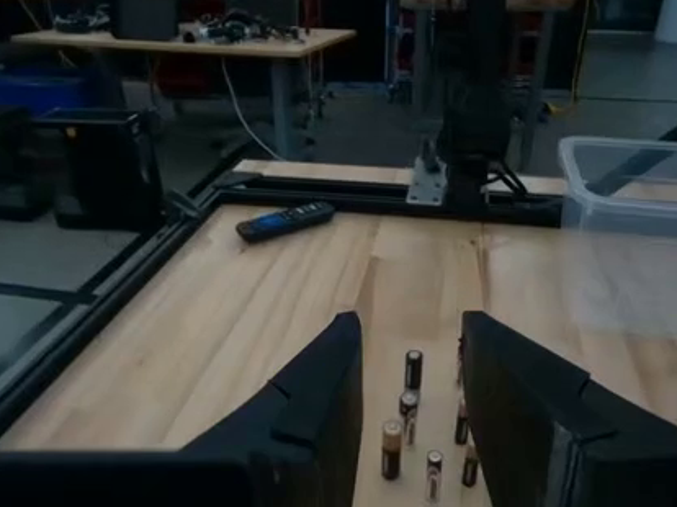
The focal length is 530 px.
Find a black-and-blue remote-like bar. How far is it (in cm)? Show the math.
Position in the image: (288, 219)
Edges: (237, 235), (335, 208)
Apparent span = sqrt((335 - 237)^2 + (235 - 208)^2) = 102 px
Actual span ≈ 14.4 cm
Distance from the camera = focal length * actual span / apparent span = 530 * 14.4 / 102 = 74.8 cm
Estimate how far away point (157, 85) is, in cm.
341.4
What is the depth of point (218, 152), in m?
3.281
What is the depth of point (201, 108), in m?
3.921
